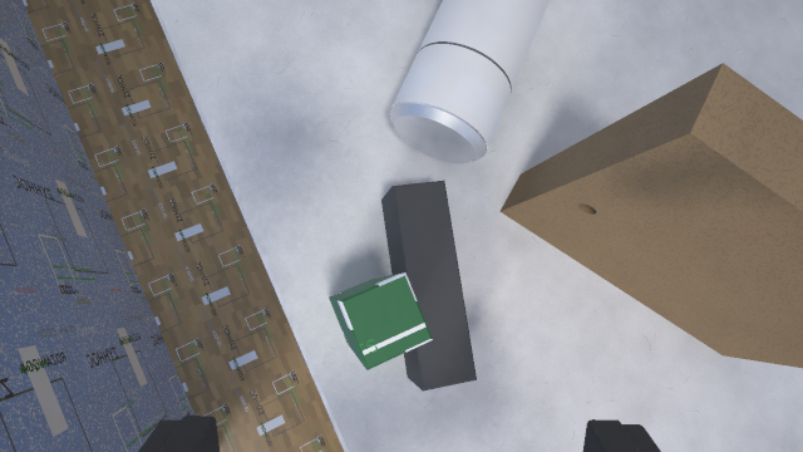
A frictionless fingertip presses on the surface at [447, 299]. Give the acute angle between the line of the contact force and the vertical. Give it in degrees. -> 0
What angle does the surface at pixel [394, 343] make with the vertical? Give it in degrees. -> 90
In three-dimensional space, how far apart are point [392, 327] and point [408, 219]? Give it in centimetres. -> 7.1
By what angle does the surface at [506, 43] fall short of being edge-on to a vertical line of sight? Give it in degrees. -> 68
